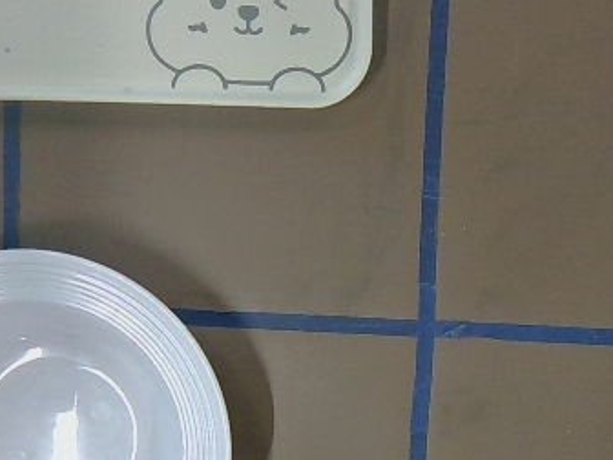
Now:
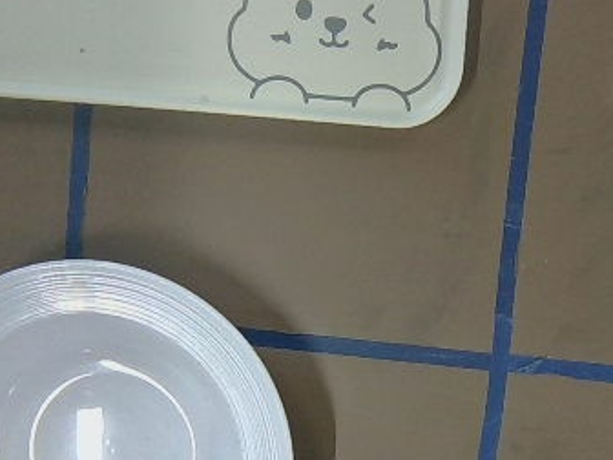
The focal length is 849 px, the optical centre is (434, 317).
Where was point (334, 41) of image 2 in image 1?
[249, 28]
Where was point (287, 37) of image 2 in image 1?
[203, 27]
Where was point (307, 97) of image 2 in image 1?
[226, 83]
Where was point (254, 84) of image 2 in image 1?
[174, 74]
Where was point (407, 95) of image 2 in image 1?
[321, 77]
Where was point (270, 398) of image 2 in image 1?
[205, 374]
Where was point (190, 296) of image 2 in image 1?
[121, 279]
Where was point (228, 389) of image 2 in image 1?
[164, 367]
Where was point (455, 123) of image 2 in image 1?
[368, 101]
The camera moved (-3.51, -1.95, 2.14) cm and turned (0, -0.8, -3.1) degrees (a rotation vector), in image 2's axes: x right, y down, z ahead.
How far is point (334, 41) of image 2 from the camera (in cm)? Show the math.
Same point in image 1: (249, 28)
Lens distortion: small
Without the rotation = (249, 28) rotated by (0, 0.8, 3.1) degrees = (277, 20)
Disparity in x = 277 - 334 = -57 px
Pixels from centre = 277 - 434 = -157 px
Depth = (focal length * move right - pixels from centre * move ahead) / disparity = (849 * (-3.51) - (-157) * 2.14) / (-57) = (-2979.99 - (-335.98)) / (-57) = -2644.01 / (-57) = 46.4 cm
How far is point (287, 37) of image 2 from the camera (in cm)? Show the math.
Same point in image 1: (203, 27)
Lens distortion: small
Without the rotation = (203, 27) rotated by (0, 0.8, 3.1) degrees = (232, 16)
Disparity in x = 232 - 287 = -55 px
Pixels from centre = 232 - 434 = -202 px
Depth = (focal length * move right - pixels from centre * move ahead) / disparity = (849 * (-3.51) - (-202) * 2.14) / (-55) = (-2979.99 - (-432.28)) / (-55) = -2547.71 / (-55) = 46.3 cm
